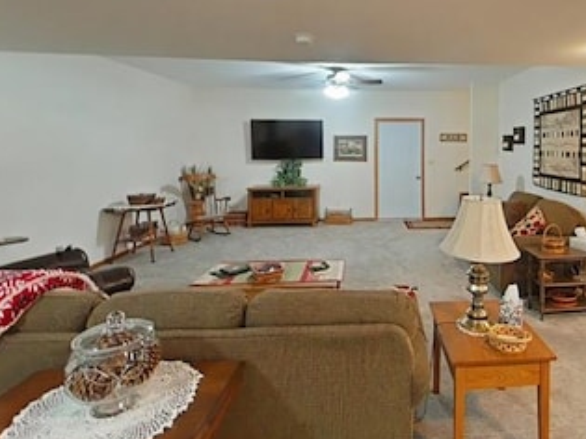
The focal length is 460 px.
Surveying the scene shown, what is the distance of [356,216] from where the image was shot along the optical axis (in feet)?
28.1

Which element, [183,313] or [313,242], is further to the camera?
[313,242]

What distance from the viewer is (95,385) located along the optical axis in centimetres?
161

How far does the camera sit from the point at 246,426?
82.1 inches

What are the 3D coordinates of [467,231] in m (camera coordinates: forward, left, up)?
(2.11, -0.86, -0.06)

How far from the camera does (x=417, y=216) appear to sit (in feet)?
27.5

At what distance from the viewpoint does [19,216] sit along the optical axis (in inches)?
204

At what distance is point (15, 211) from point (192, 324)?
377cm

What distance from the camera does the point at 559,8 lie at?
1.86 m

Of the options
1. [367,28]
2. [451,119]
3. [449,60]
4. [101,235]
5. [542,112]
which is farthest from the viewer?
[451,119]

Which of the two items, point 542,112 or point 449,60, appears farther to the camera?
point 542,112

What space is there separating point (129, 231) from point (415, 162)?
4.72 metres

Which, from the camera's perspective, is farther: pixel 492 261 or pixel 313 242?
pixel 313 242

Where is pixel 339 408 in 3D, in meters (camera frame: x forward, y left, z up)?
(2.01, -0.23, -0.75)

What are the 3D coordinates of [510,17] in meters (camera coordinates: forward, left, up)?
(2.09, -1.15, 1.07)

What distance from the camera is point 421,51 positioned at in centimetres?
312

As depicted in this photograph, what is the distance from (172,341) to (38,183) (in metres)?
3.96

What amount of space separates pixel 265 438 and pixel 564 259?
2.87 m

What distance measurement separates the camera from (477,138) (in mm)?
7158

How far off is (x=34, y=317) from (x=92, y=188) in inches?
169

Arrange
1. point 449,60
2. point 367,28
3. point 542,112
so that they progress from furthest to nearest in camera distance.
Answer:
point 542,112 > point 449,60 > point 367,28

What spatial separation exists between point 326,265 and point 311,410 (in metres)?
2.33

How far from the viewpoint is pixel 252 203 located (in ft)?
27.6
